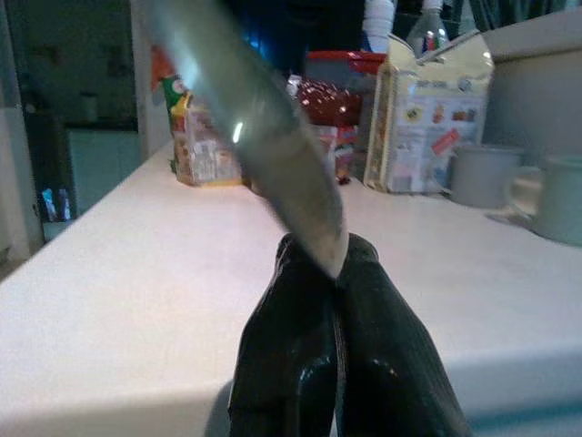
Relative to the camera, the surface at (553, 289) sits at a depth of 280 mm.
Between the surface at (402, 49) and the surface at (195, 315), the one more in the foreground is the surface at (195, 315).
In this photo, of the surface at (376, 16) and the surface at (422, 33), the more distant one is the surface at (376, 16).
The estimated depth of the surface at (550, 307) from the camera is 253 mm.
